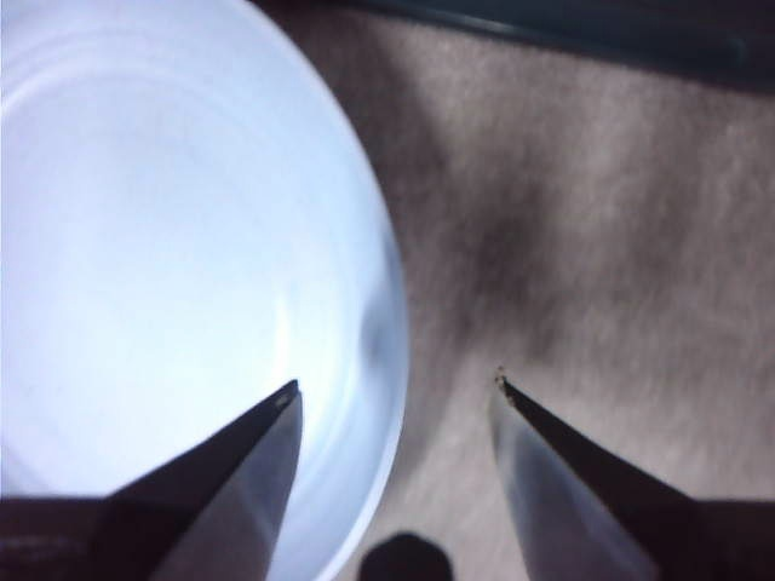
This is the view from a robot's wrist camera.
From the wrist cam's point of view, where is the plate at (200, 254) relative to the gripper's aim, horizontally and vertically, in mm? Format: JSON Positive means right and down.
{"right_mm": -60, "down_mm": -22}

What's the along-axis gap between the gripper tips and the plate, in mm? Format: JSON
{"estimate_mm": 53}

